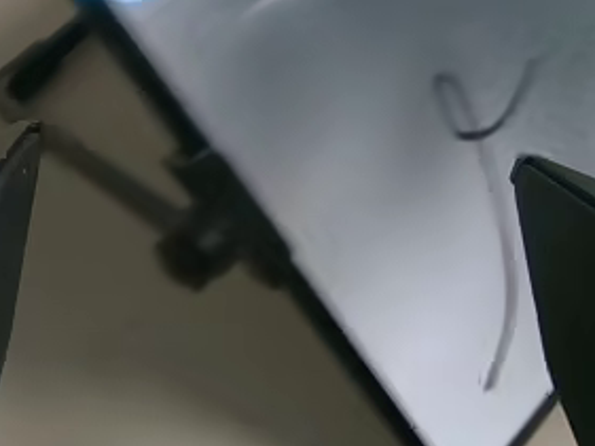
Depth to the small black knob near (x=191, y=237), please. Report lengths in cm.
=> About 15.7 centimetres
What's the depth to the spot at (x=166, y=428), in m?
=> About 0.225 metres
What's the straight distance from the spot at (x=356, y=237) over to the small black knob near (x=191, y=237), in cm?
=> About 4.2 centimetres
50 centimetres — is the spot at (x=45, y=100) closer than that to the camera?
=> Yes
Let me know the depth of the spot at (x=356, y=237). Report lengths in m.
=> About 0.183 metres
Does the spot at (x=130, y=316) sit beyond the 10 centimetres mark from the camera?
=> Yes
